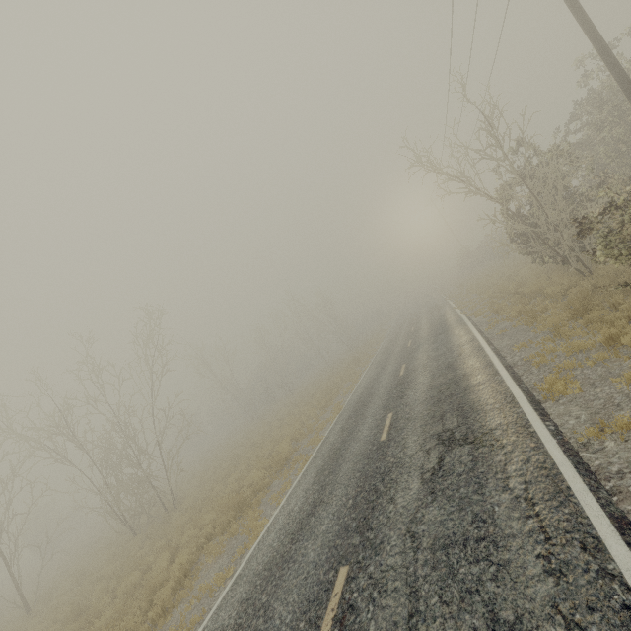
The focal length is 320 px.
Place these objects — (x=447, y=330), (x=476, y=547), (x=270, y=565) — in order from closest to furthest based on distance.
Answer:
(x=476, y=547) → (x=270, y=565) → (x=447, y=330)

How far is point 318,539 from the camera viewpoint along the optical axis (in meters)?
6.37

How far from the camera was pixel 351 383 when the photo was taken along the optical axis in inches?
875

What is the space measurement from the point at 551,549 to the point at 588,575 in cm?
42

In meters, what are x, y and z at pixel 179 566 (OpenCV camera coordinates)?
(-4.01, 7.42, 9.33)

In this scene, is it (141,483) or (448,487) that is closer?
(448,487)

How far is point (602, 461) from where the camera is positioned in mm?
4363

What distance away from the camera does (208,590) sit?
7.85 meters

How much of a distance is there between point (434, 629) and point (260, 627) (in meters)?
3.18

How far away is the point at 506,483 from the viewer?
4.81m

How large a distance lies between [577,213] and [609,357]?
28.8ft

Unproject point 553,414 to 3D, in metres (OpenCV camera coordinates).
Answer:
(4.45, 1.85, 5.89)

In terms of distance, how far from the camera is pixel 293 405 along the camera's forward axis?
27875 millimetres

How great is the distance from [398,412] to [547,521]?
250 inches

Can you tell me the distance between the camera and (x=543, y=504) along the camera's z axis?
13.6ft

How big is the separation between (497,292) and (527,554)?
18.2 m

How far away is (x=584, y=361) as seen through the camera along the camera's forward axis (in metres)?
6.94

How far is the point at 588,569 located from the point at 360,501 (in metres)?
4.20

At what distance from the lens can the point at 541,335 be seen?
966cm

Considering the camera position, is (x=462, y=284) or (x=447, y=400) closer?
(x=447, y=400)

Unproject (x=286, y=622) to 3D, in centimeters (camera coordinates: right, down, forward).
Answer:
(-45, 472, 485)

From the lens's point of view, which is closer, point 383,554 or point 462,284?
point 383,554

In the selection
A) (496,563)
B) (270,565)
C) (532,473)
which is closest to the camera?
(496,563)
